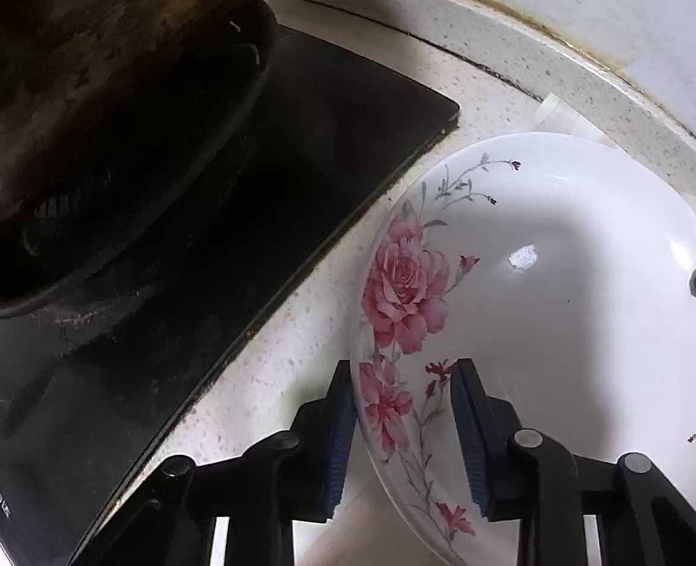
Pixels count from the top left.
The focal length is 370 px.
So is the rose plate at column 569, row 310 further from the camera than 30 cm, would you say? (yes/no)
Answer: No
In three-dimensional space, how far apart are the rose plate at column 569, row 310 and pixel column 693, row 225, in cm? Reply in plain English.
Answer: As the crow flies, the rose plate at column 569, row 310 to pixel column 693, row 225 is 11.0 cm.
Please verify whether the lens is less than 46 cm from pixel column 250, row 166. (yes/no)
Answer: Yes
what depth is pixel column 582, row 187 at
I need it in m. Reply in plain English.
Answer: In camera coordinates, pixel column 582, row 187 has a depth of 0.164 m.
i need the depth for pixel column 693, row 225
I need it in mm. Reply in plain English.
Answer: From the viewpoint of this photo, pixel column 693, row 225 is 149 mm away.
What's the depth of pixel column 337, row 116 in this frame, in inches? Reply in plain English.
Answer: The distance between the lens and pixel column 337, row 116 is 8.0 in.
